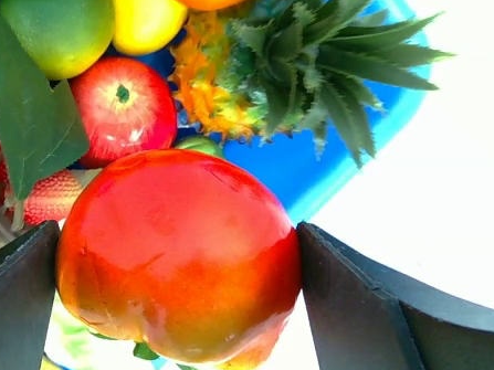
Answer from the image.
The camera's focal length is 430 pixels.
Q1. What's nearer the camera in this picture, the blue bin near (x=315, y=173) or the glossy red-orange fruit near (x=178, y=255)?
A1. The glossy red-orange fruit.

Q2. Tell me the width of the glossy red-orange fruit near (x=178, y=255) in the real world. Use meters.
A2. 0.070 m.

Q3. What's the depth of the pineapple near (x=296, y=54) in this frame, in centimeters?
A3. 19.8 cm.

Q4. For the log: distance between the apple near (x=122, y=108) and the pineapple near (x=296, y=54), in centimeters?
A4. 11.3 cm.

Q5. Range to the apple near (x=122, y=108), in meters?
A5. 0.263 m.

